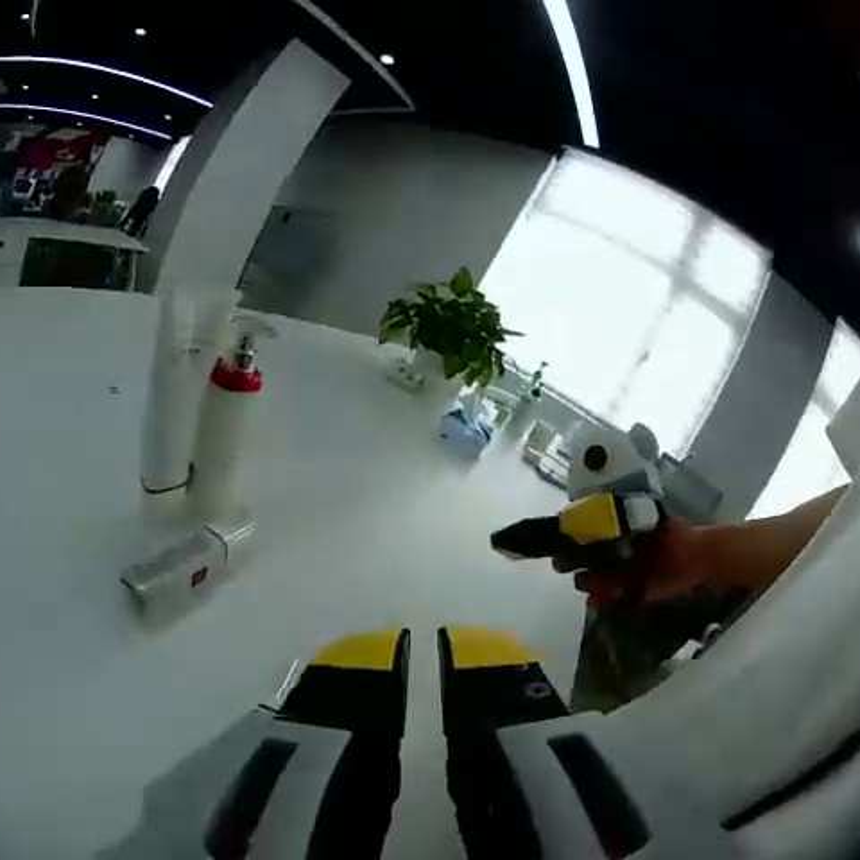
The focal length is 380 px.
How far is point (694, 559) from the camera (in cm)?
25.1
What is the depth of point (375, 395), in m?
0.846
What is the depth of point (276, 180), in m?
2.102
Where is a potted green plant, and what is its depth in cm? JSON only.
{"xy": [450, 323], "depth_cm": 98.3}
